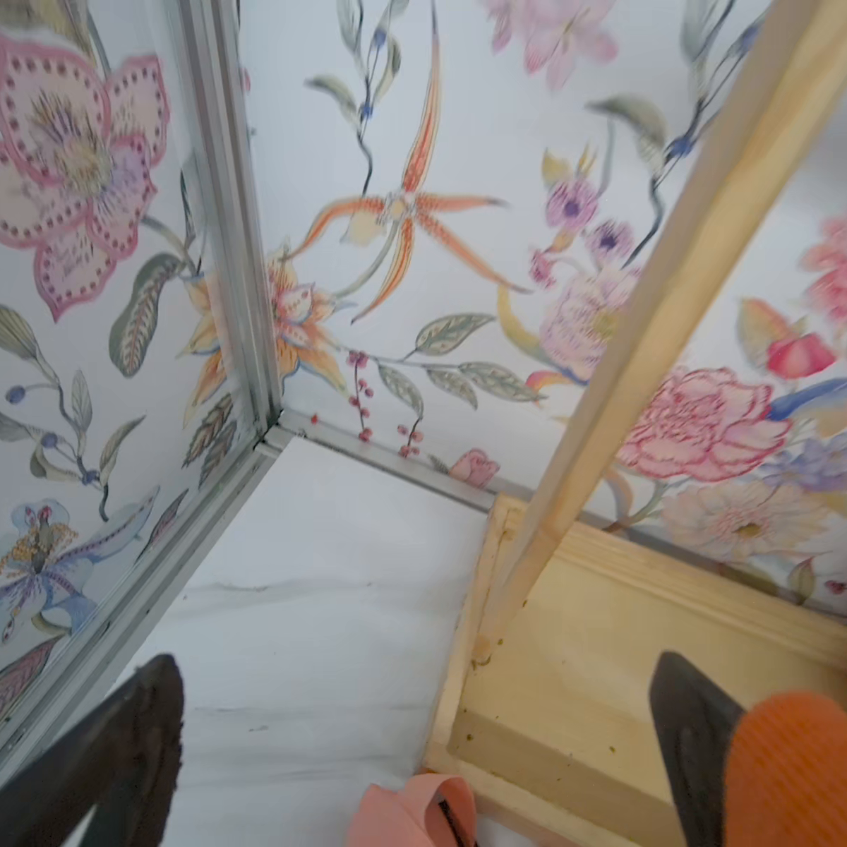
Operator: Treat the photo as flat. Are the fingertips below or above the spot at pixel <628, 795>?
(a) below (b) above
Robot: b
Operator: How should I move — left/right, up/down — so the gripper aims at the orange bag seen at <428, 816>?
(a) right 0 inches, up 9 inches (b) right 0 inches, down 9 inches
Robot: b
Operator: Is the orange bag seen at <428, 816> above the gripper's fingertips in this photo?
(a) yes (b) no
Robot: b
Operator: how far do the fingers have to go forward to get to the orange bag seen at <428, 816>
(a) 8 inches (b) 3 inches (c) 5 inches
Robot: b
